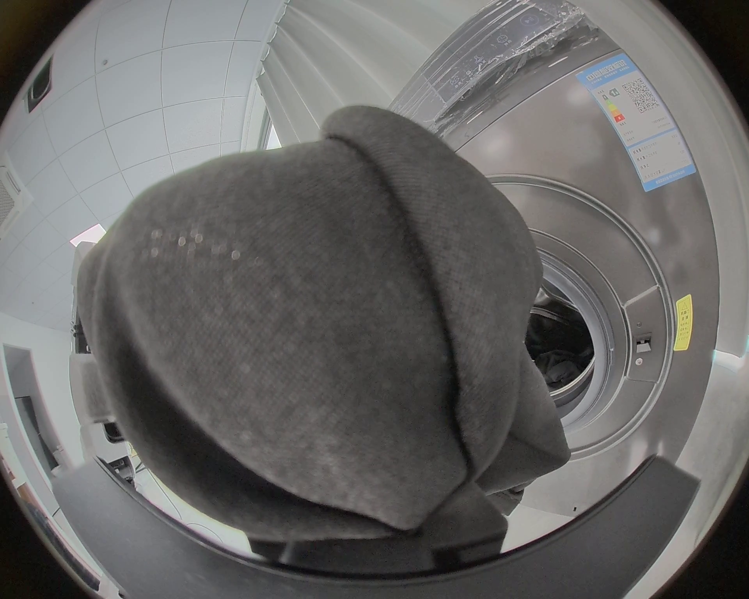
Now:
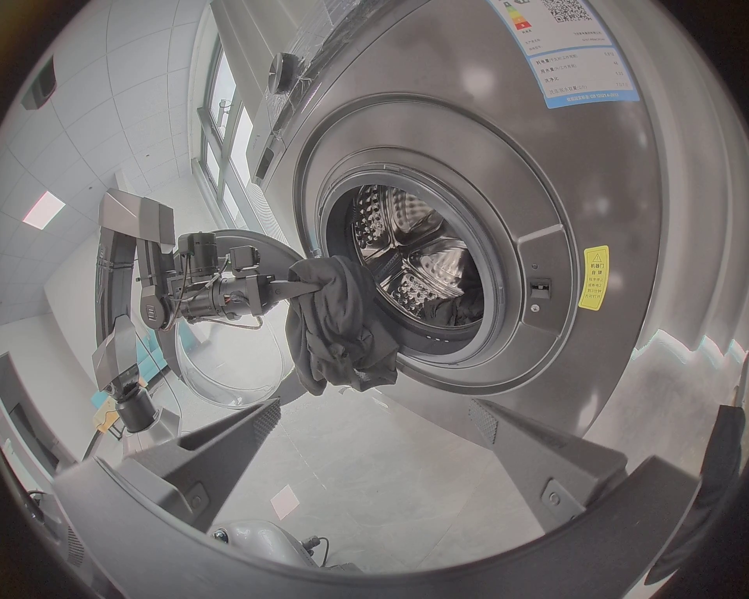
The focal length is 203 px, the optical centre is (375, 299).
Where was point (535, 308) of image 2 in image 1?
[639, 361]
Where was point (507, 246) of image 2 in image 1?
[616, 311]
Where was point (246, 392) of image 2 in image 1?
hidden
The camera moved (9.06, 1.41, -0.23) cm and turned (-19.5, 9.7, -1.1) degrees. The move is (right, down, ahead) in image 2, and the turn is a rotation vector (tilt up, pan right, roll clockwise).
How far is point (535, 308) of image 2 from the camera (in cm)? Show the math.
Same point in image 1: (639, 361)
Lens distortion: too large to triangulate
Depth by eye ≈ 15.9 cm
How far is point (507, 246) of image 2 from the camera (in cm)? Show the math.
Same point in image 1: (616, 311)
Lens distortion: too large to triangulate
Depth by eye ≈ 15.3 cm
